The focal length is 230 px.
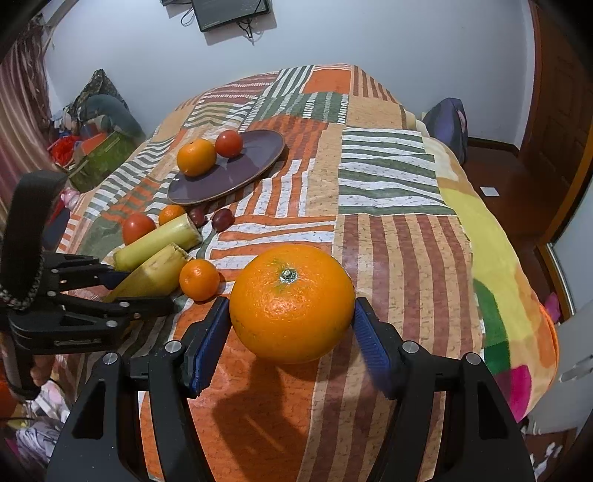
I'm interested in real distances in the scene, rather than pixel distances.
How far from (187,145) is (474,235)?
0.410m

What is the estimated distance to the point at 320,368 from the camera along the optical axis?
0.137m

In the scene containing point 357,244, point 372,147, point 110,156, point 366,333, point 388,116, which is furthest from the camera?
point 110,156

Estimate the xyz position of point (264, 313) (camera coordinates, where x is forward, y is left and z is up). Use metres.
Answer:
(0.092, 0.010, -0.028)

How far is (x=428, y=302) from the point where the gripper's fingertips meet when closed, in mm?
99

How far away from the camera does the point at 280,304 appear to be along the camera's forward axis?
0.092 m

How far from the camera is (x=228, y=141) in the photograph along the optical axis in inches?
12.60

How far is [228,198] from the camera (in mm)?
270

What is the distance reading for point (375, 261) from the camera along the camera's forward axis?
0.165 m

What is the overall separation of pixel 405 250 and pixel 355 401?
0.395 ft

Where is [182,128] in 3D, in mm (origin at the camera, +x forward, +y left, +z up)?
(482, 274, 299)

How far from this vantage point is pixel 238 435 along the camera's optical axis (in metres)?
0.105

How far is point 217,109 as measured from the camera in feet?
1.588

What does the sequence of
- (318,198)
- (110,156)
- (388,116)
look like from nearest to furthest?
(318,198) → (388,116) → (110,156)

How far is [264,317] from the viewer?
0.091 m

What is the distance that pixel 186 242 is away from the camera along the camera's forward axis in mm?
212

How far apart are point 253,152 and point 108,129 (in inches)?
61.73

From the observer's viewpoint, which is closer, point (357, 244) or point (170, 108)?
point (357, 244)

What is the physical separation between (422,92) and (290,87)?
3.643 feet

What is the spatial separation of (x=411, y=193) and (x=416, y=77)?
1.359 metres

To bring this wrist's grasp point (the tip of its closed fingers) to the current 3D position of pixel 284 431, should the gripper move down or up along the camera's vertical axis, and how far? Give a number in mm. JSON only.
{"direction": "down", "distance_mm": 79}

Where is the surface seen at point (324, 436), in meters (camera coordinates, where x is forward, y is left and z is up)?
(0.106, -0.022, -0.120)

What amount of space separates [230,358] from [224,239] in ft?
0.391

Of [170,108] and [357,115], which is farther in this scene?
[170,108]

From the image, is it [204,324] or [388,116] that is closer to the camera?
[204,324]

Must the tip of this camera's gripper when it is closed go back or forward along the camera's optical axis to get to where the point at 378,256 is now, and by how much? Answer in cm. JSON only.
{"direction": "forward", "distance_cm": 3.7}

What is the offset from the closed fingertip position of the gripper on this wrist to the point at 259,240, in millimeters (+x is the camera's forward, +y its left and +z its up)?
(76, 29, 42)
